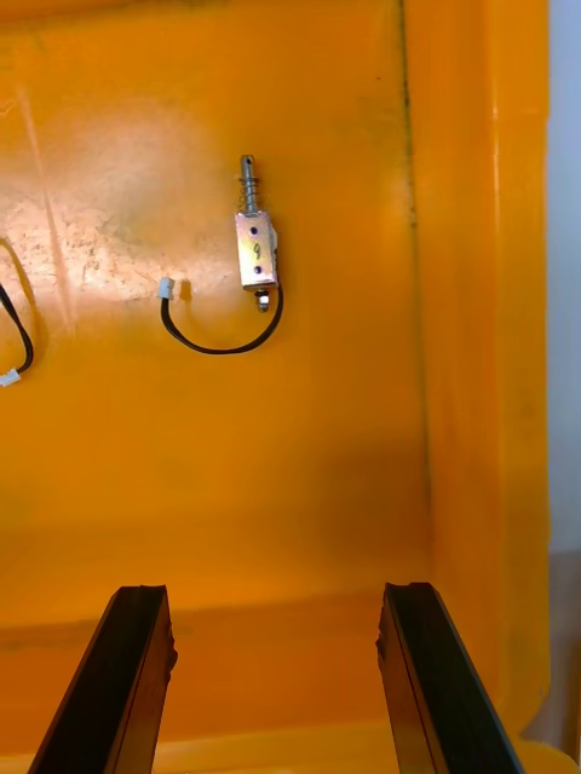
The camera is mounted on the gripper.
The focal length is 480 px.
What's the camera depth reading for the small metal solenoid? 186 mm.
